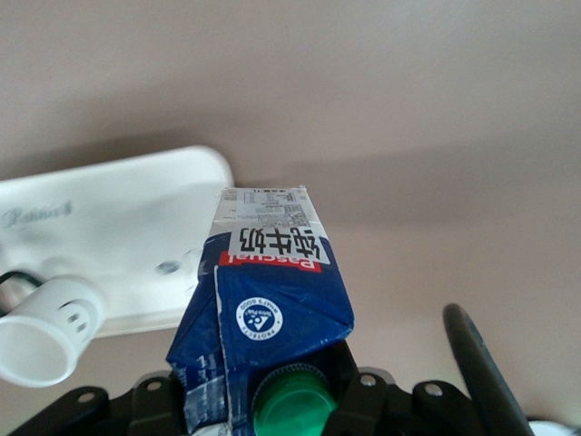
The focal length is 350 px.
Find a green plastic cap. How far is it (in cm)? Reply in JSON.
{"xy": [293, 400], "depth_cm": 12.4}
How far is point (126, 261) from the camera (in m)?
0.422
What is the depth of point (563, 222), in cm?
41.5
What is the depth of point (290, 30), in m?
0.333
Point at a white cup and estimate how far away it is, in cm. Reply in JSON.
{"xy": [45, 335], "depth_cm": 37.1}
